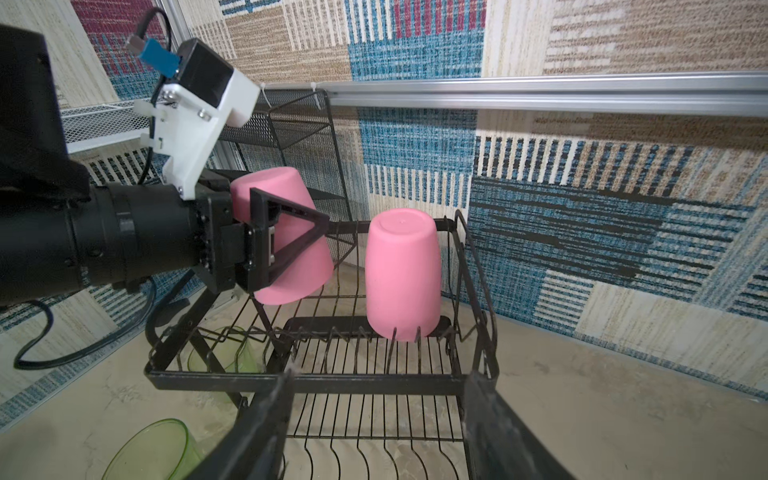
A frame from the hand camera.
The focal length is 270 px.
<question>Moving right, would the straight pink cup at 402,274 be retreating from the gripper?</question>
<answer>Yes</answer>
<question>would the gripper's fingertips end up beyond the straight pink cup at 402,274 after going 30 centimetres forward?</question>
<answer>Yes</answer>
<question>Is the Euclidean distance from the gripper fingertips to the tilted pink cup at 301,277 at most 8 centimetres?</question>
<answer>No</answer>
